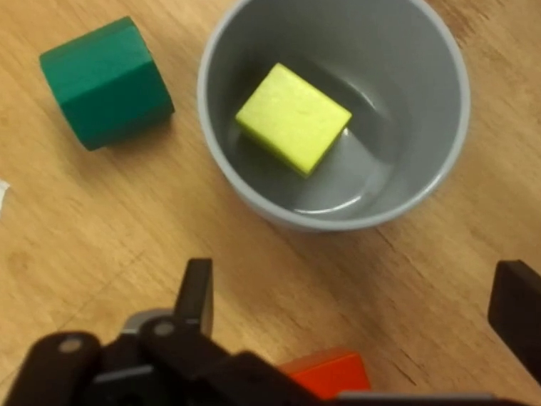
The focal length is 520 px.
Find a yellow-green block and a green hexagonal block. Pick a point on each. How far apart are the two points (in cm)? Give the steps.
Yellow-green block: pixel (294, 116), depth: about 18.8 cm
Green hexagonal block: pixel (108, 86), depth: about 18.3 cm
Difference in the image plane: about 6.6 cm
Depth difference = 18.8 - 18.3 = 0.5 cm
Total distance = sqrt(difference in the image plane^2 + depth difference^2) = sqrt(6.6^2 + 0.5^2) = 6.6 cm
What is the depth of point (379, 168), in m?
0.217
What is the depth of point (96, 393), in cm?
10.6
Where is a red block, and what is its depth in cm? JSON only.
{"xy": [331, 374], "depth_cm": 17.7}
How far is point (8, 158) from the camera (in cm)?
21.5
